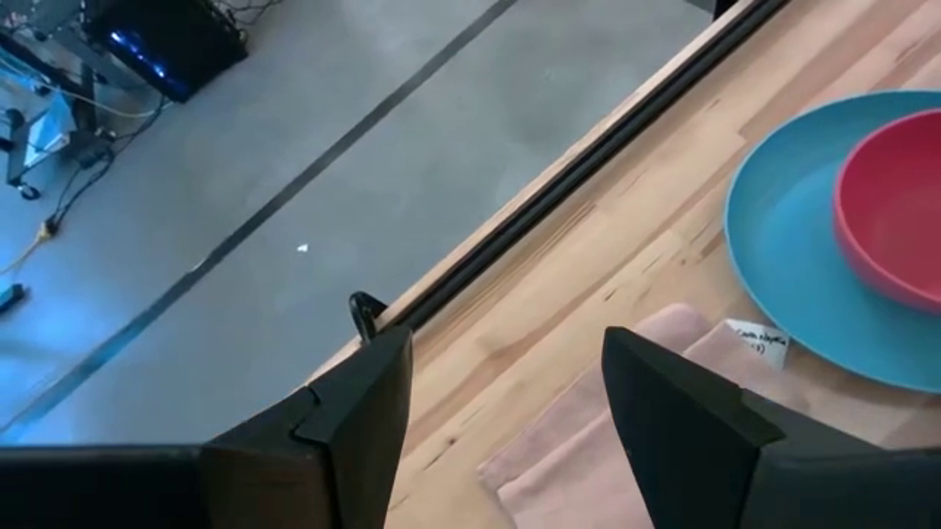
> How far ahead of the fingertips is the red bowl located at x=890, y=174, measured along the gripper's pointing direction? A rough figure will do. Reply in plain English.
For the fingertips to be even with the red bowl, the arm must advance 27 cm.
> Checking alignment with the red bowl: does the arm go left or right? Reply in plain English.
From the hand's current position, the red bowl is to the right.
